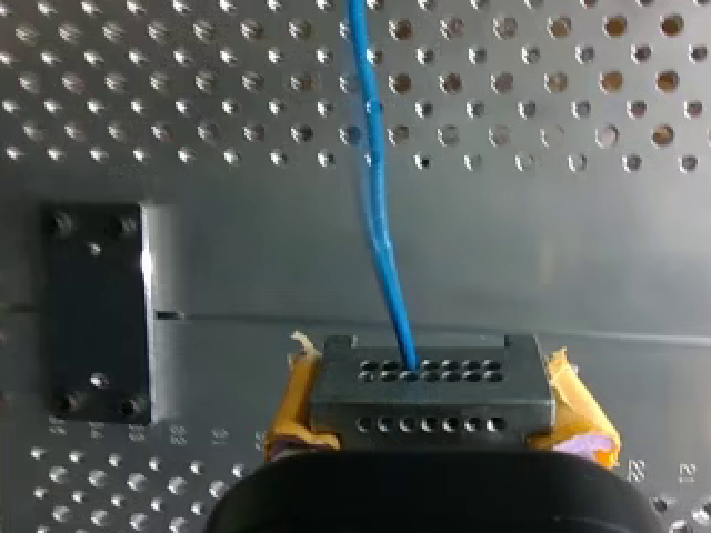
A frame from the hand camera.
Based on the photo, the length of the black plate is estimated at 0.097 meters.
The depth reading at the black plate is 0.294 meters.
